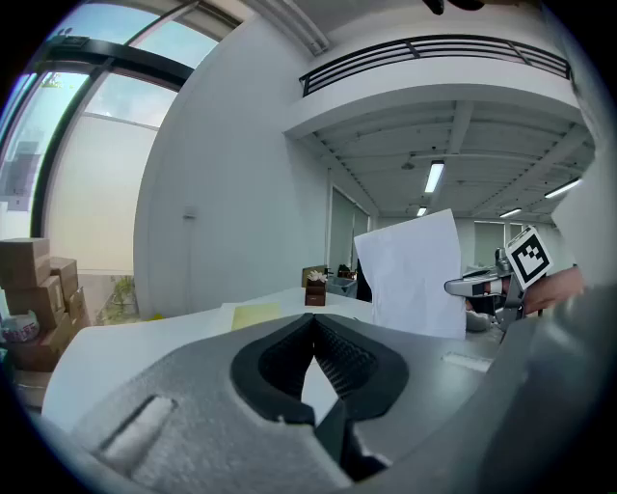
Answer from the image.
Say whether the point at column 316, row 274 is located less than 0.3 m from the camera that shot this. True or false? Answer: False
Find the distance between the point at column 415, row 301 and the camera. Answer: 251 mm
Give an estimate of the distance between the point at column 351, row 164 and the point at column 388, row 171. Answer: 776 mm
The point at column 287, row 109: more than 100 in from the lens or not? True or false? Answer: False
